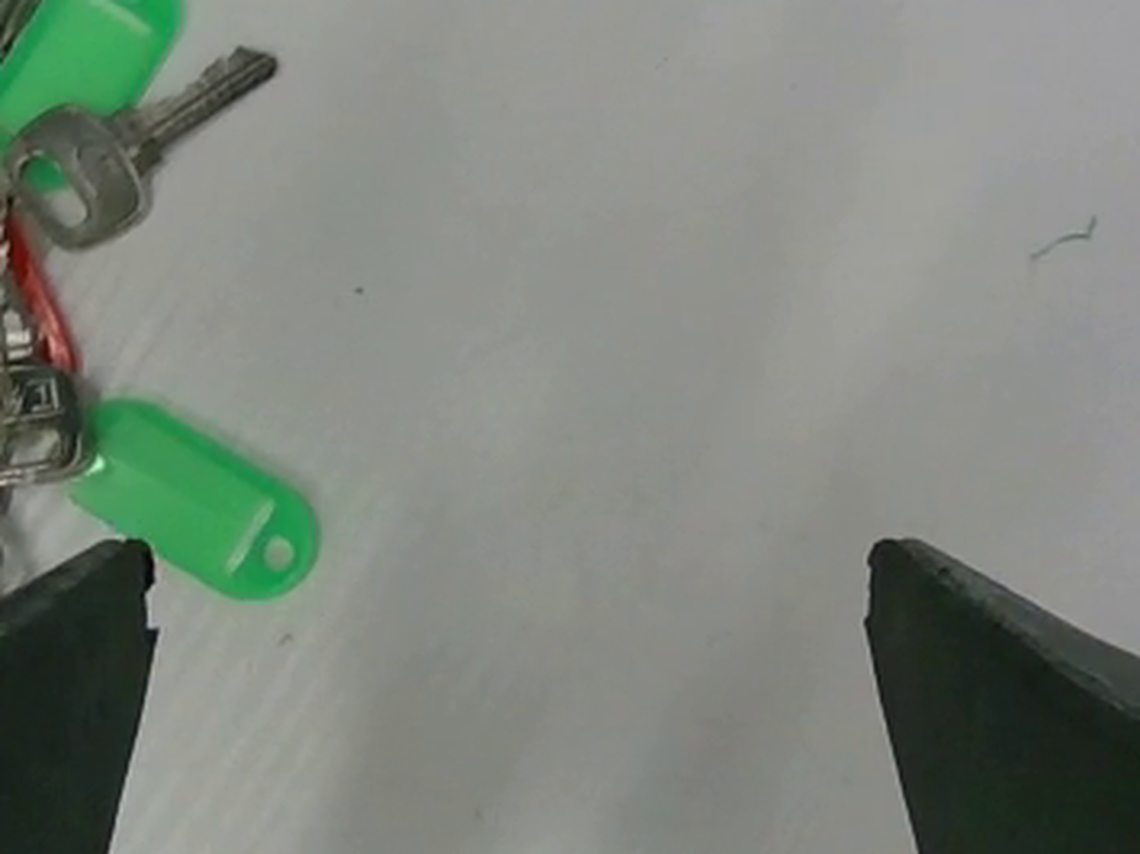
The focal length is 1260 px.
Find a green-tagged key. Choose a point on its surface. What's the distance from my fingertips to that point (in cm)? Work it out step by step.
Where the fingertips would meet: at (511, 563), depth ≈ 14.9 cm
Green-tagged key: at (165, 483), depth ≈ 21.9 cm
Forward = object depth - fingertip depth = 21.9 - 14.9 = 7.0 cm
Right of the fingertips ≈ -6.1 cm
Down from the fingertips ≈ -0.6 cm
Distance = √(forward² + right² + down²) = √(7.0² + (-6.1)² + (-0.6)²) = 9.3 cm
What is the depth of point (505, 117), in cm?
23.8
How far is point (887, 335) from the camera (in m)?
0.242
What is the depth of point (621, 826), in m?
0.226
